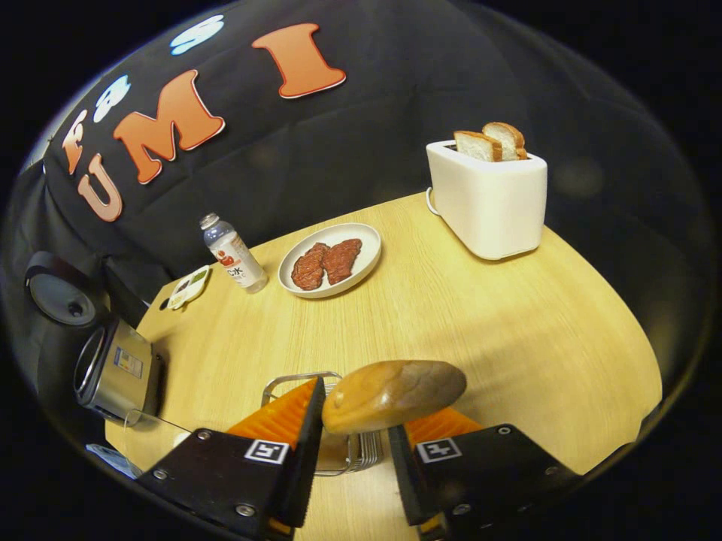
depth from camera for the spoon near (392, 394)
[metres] about 0.083 m
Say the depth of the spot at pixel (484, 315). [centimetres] about 26.5 cm
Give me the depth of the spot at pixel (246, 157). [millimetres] about 507 mm
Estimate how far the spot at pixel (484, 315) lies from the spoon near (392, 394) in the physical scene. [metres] about 0.229 m
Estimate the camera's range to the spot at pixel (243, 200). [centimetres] about 59.1 cm
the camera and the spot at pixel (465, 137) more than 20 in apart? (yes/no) no
